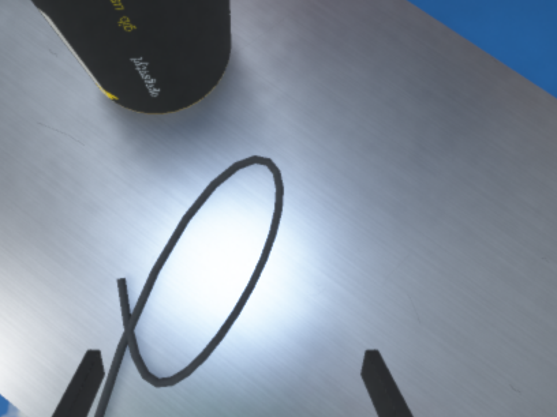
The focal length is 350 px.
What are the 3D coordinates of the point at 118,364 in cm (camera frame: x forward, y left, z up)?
(13.2, 6.6, -6.4)

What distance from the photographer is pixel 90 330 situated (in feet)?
0.446

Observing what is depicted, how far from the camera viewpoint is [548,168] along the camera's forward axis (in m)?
0.172

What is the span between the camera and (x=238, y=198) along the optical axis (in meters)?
0.153

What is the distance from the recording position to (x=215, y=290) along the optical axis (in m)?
0.145

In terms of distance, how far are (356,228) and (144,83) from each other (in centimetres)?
10.4

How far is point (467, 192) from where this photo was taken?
0.545 feet

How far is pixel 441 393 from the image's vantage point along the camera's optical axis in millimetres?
150

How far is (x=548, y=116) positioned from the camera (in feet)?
0.580

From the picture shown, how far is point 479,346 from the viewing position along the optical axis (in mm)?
155

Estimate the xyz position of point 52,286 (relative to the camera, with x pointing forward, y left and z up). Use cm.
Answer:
(13.7, 9.7, -3.4)

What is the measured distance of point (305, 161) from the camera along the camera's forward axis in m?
0.160

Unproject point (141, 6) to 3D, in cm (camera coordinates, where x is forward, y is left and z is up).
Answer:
(9.2, 3.7, 5.3)
